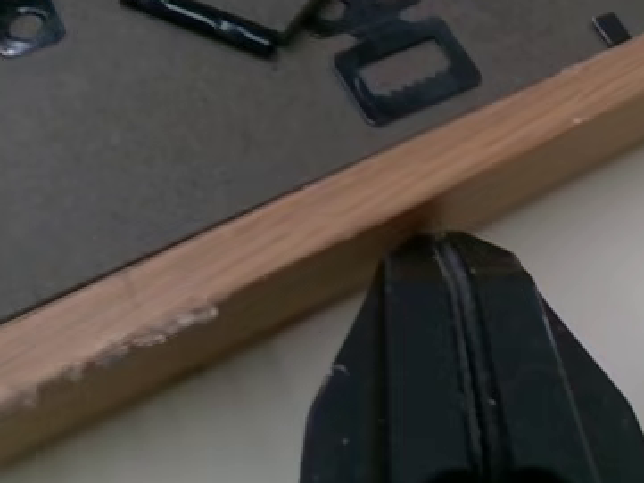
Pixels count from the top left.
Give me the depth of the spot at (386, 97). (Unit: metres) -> It's about 0.100 metres away.
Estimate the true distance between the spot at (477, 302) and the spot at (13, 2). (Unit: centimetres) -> Around 8.7 centimetres, point to point.
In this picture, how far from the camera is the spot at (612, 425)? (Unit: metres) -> Somewhere near 0.062 metres.
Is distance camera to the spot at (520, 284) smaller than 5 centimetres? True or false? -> False.
